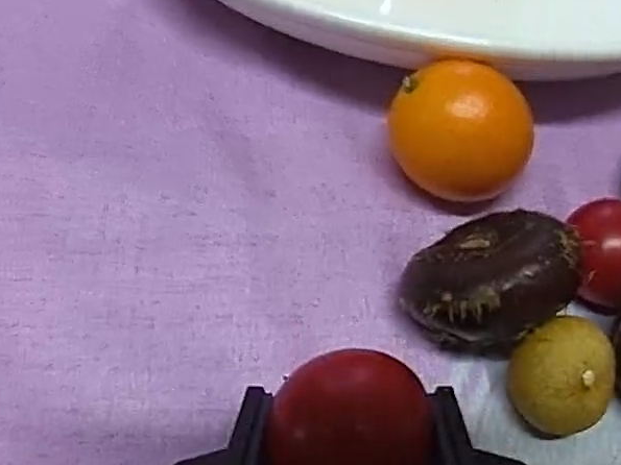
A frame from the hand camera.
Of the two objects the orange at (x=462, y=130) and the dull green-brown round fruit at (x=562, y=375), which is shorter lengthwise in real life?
The dull green-brown round fruit
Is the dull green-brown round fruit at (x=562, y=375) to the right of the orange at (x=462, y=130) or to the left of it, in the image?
Right
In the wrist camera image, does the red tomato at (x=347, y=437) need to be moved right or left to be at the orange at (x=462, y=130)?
Right
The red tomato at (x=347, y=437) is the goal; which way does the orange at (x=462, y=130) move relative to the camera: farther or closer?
Closer
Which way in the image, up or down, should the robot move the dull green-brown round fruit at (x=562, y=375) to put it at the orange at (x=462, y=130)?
Up
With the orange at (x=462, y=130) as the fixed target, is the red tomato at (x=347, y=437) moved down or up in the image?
Up
